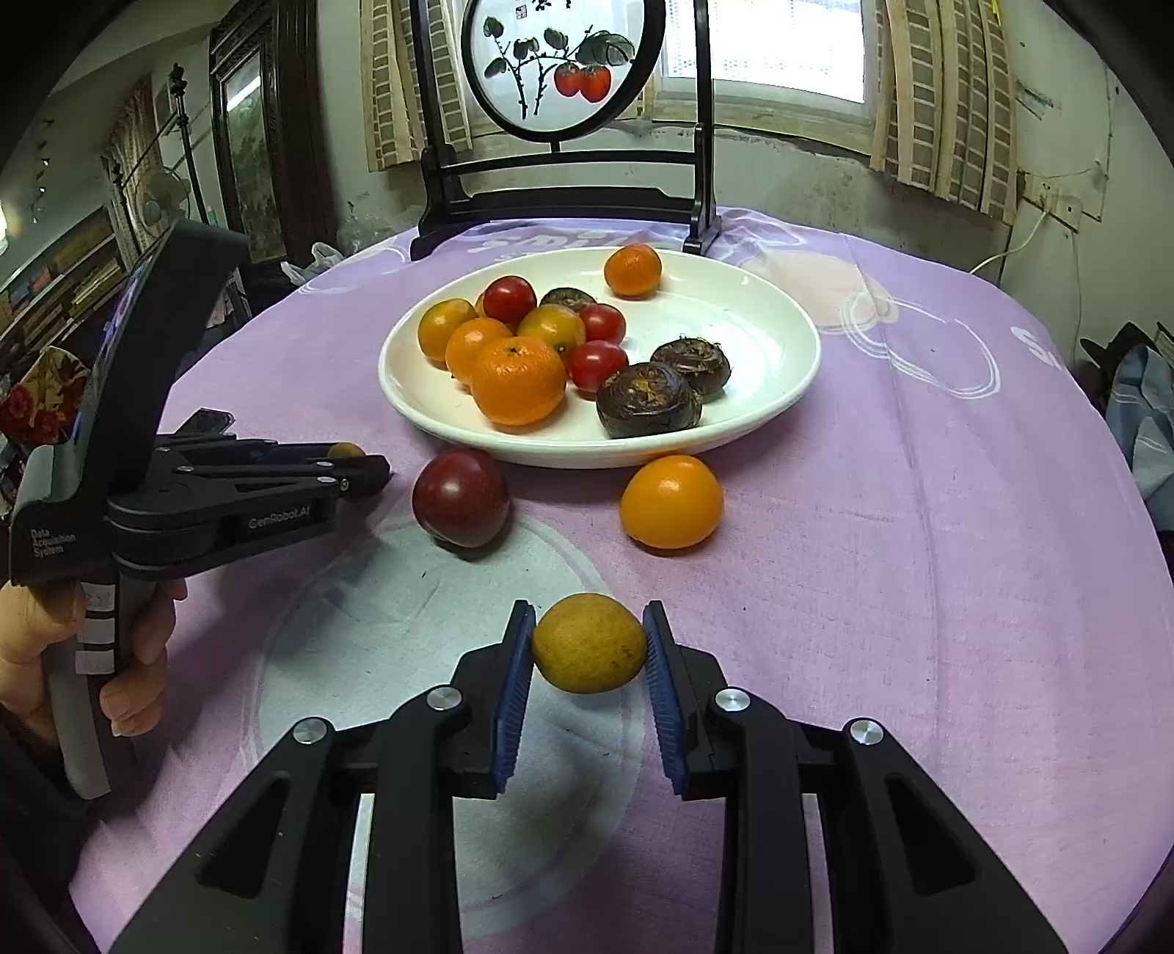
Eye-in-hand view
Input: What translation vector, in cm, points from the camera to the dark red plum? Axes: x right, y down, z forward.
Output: (-4.6, -0.1, 15.9)
